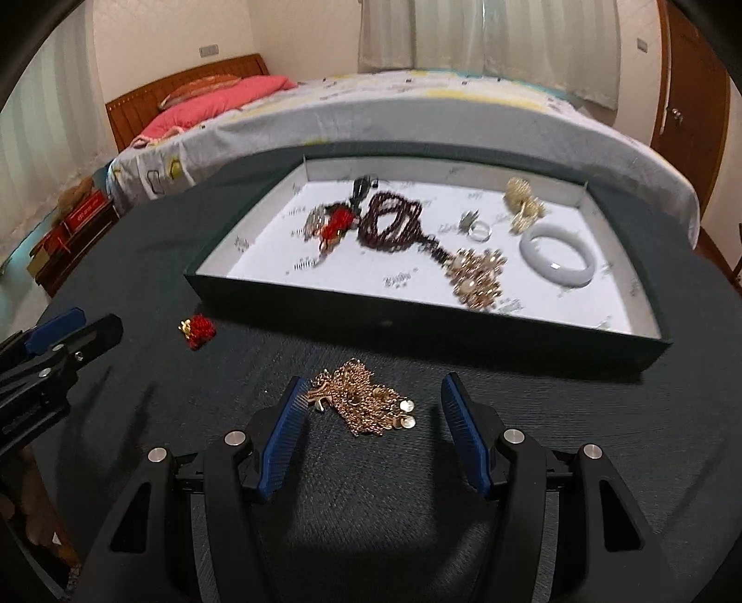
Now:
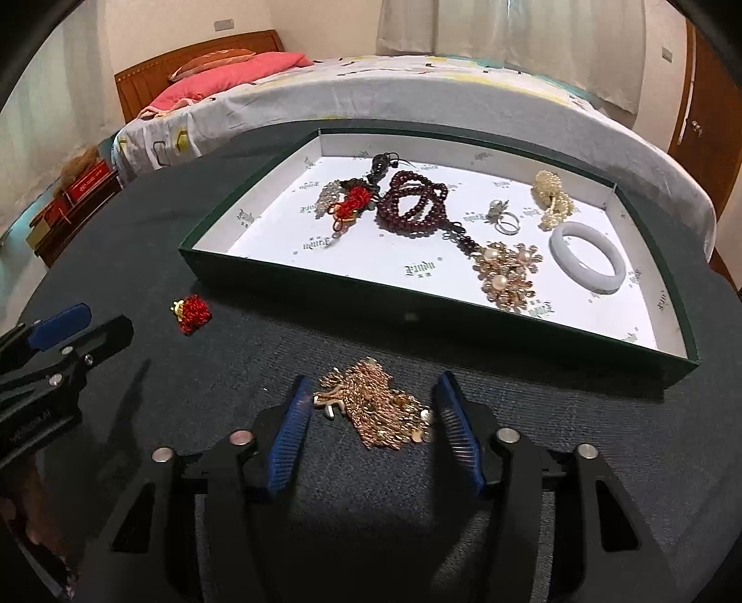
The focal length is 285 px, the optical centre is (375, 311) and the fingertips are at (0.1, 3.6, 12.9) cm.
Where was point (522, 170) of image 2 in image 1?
[494, 179]
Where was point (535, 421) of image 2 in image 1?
[506, 406]
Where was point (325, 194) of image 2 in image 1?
[311, 218]
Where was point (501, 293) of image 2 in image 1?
[470, 295]
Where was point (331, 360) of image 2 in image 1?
[322, 363]
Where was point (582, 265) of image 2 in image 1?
[552, 263]
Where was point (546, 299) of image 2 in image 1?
[516, 297]
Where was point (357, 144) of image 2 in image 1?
[339, 169]
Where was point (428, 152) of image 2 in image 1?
[405, 171]
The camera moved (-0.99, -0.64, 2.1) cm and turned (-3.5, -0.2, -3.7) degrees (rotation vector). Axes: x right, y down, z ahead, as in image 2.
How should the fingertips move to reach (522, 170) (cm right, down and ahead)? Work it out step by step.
In image 1: (494, 179)
Lens distortion: too large to triangulate
Depth ≈ 23.0 cm
Right of the camera ≈ 14.7 cm
Down from the camera ≈ -14.0 cm
Offset = (right, down, depth) - fingertips = (14.7, -14.0, 23.0) - (0.1, 3.6, 12.9) = (14.6, -17.6, 10.1) cm
If I closed now, would that point be between the fingertips? no
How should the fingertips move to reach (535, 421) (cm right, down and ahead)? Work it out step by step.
In image 1: (506, 406)
Lens distortion: too large to triangulate
Depth ≈ 11.2 cm
Right of the camera ≈ 7.6 cm
Down from the camera ≈ 5.2 cm
Offset = (right, down, depth) - fingertips = (7.6, 5.2, 11.2) - (0.1, 3.6, 12.9) = (7.5, 1.6, -1.7) cm
If I closed now, would that point be between the fingertips? no
